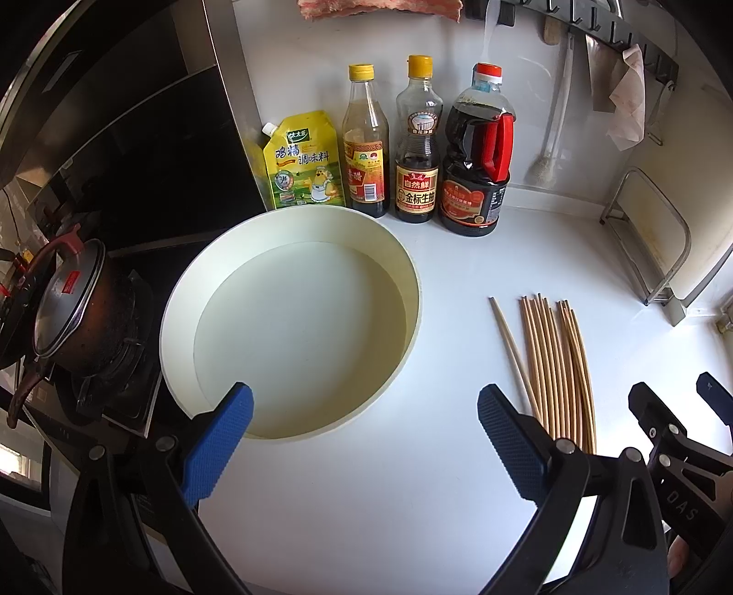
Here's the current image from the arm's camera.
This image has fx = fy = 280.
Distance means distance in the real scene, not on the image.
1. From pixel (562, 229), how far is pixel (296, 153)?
approx. 491 millimetres
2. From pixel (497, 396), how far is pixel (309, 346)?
approx. 234 millimetres
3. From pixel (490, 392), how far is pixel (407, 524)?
approx. 205 millimetres
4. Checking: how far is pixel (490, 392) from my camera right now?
approx. 98 millimetres
